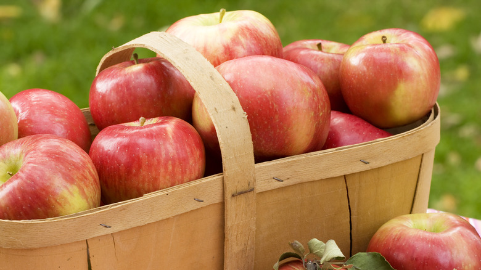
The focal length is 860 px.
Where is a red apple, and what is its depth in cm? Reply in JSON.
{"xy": [272, 106], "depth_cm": 53.6}
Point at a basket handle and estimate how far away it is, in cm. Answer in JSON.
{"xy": [226, 137], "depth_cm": 50.2}
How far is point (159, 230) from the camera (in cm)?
50.2
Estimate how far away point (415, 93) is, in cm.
59.1
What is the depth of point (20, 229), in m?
0.469
